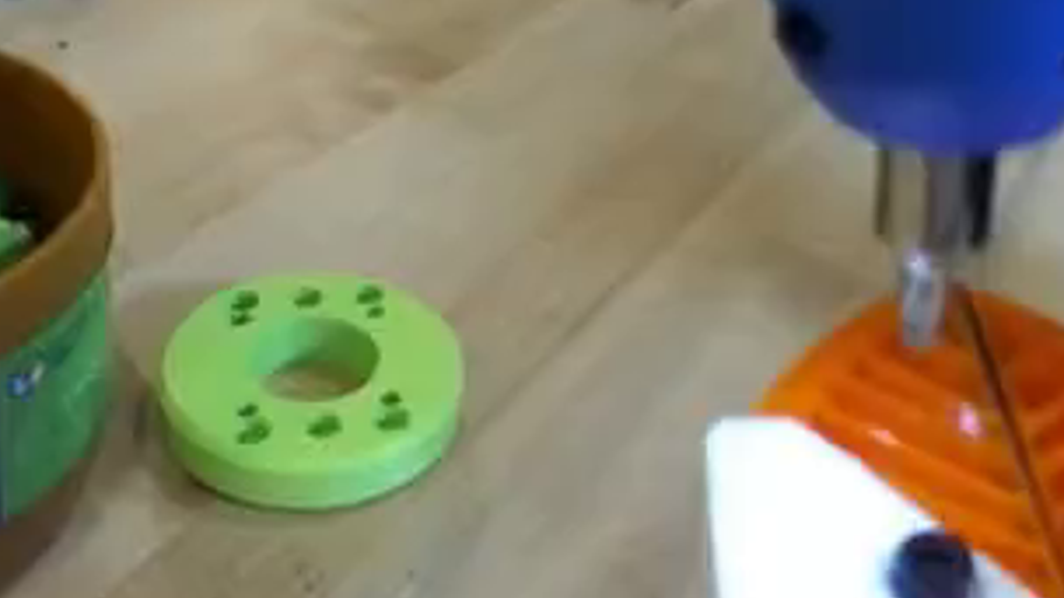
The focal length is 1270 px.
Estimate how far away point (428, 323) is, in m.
0.40
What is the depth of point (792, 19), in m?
0.11
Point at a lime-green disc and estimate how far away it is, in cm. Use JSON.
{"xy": [309, 375], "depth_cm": 39.7}
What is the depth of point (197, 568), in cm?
33.6
